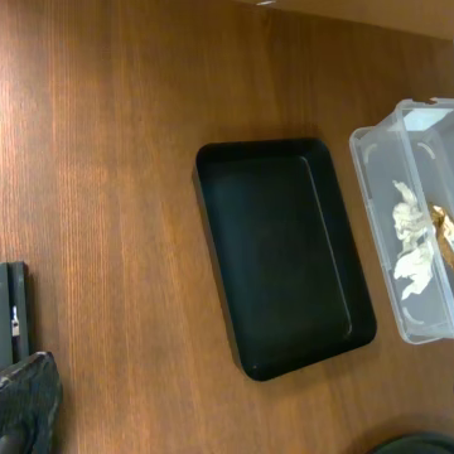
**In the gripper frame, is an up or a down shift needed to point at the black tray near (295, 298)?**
Down.

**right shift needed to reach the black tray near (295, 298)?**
Yes.

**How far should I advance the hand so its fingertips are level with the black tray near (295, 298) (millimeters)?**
348 millimeters.

